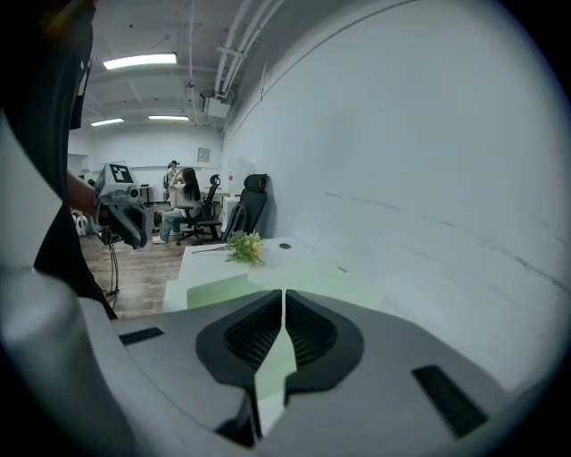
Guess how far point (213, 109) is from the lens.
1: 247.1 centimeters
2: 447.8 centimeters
1
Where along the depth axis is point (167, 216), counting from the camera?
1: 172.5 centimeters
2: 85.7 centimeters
1
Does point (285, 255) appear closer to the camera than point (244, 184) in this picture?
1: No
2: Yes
2
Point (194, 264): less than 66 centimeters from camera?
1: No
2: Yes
2
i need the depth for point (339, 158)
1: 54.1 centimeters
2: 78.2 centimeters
1
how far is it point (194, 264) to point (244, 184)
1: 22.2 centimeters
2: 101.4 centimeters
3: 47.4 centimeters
2
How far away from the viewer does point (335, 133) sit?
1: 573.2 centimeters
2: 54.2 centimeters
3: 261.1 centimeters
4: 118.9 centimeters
2
